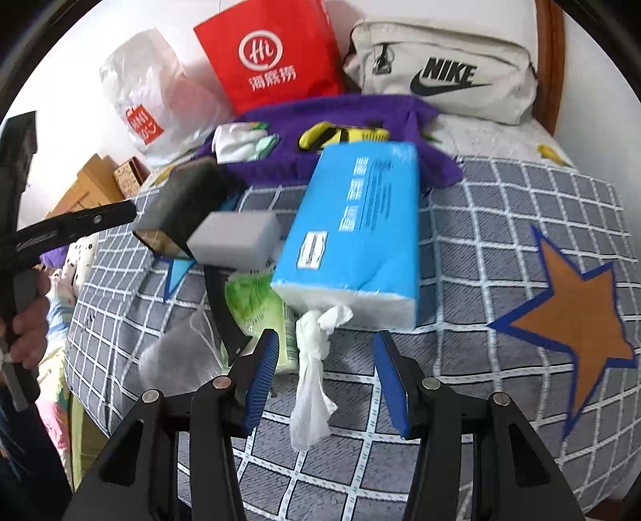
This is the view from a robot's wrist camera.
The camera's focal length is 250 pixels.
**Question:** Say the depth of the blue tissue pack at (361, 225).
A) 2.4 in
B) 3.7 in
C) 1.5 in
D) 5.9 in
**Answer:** D) 5.9 in

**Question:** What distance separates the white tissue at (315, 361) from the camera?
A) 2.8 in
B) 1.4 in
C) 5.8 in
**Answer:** C) 5.8 in

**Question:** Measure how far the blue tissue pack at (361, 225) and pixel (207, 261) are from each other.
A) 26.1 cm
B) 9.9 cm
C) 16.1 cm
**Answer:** C) 16.1 cm

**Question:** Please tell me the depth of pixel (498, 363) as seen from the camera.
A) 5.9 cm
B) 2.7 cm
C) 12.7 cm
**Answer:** C) 12.7 cm

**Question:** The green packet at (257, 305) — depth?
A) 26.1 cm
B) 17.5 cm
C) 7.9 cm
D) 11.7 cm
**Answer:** B) 17.5 cm

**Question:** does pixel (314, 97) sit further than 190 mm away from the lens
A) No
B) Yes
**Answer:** B) Yes

